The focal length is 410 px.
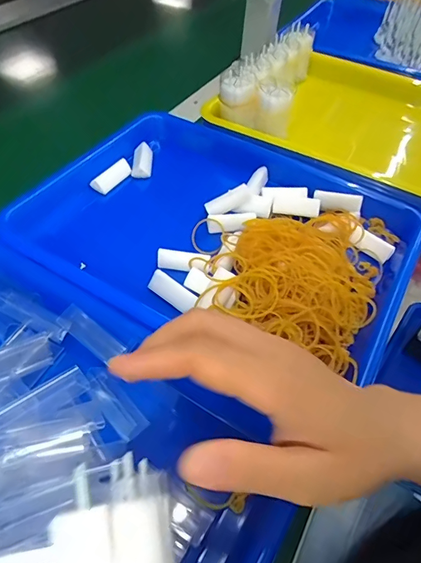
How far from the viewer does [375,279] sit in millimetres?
367

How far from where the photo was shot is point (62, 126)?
1.412 meters

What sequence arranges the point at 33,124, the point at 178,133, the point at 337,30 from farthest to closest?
the point at 33,124, the point at 337,30, the point at 178,133

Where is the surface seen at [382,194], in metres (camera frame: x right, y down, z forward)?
(0.171, -0.087, 0.408)

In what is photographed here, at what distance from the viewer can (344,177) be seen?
1.362ft

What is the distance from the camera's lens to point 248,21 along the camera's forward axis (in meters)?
0.619

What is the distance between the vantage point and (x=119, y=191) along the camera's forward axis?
1.409 feet

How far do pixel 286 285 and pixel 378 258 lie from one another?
0.118 m

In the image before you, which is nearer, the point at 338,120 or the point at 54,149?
the point at 338,120

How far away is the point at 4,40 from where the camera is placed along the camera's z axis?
73.37 inches

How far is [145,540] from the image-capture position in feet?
0.475

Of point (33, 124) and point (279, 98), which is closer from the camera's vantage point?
point (279, 98)

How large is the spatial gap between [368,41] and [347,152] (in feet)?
0.809

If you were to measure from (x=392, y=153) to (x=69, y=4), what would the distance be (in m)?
1.737

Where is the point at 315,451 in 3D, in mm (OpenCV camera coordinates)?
(46, 74, 181)

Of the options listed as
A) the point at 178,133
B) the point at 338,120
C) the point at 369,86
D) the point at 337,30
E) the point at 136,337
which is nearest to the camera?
the point at 136,337

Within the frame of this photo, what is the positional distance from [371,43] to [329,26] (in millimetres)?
121

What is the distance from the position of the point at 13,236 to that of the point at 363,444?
0.301m

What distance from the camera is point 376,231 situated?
403mm

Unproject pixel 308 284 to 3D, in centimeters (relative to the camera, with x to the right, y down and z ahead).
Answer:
(7.4, 0.2, 31.3)

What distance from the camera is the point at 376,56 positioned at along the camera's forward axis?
2.297 feet

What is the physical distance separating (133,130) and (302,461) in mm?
389
